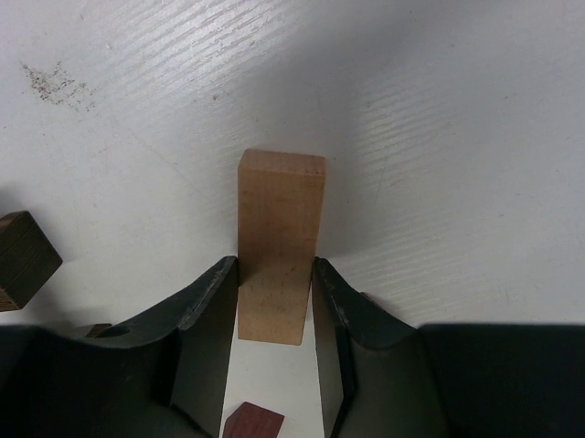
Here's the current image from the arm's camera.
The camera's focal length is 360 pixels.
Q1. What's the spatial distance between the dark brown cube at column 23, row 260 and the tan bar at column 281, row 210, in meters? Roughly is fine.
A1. Best guess: 0.11 meters.

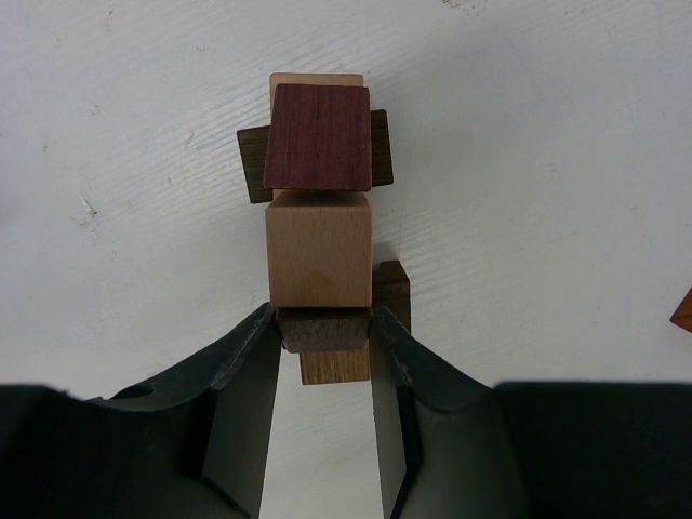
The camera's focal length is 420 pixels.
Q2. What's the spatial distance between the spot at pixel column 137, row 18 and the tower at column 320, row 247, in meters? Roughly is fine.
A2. Best guess: 0.14 meters.

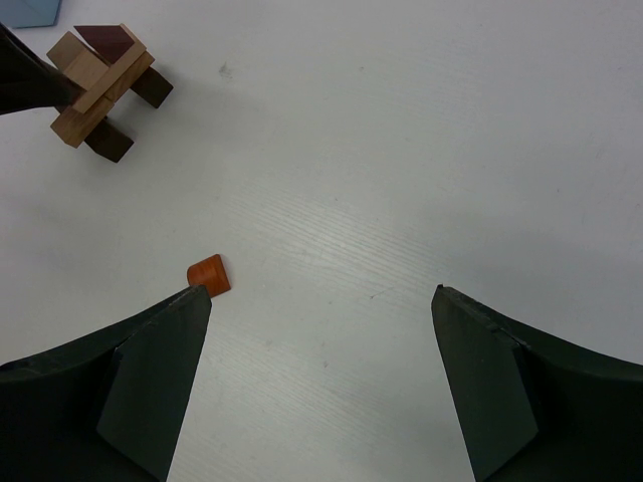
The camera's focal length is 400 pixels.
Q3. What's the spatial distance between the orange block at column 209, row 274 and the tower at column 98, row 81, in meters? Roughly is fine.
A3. Best guess: 0.21 meters.

